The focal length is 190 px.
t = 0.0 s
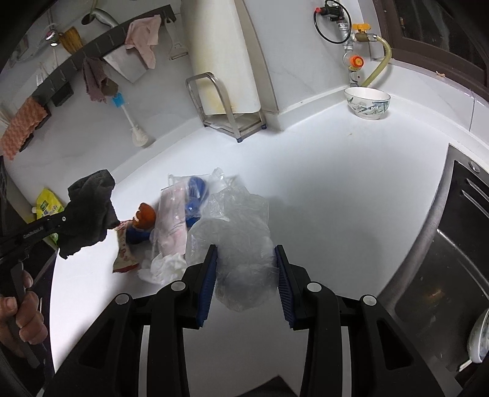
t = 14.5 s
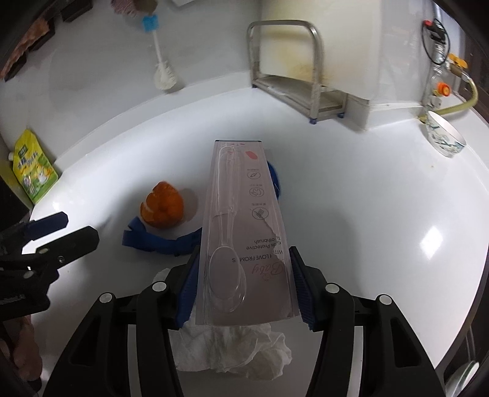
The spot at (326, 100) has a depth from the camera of 26.4 cm.
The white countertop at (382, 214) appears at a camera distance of 16.3 cm.
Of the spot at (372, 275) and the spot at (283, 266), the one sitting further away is the spot at (372, 275).
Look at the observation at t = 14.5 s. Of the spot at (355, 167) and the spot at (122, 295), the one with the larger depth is the spot at (355, 167).
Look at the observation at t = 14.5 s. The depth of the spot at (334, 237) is 15.6 cm.
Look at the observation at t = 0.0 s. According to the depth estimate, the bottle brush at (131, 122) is 41.6 cm from the camera.
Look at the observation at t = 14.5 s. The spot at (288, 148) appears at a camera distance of 23.2 cm.
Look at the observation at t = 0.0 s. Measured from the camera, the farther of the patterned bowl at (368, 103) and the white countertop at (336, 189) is the patterned bowl.
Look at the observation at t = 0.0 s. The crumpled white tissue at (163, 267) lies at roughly 19.3 cm from the camera.
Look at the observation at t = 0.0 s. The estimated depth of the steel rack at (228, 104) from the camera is 33.1 cm.
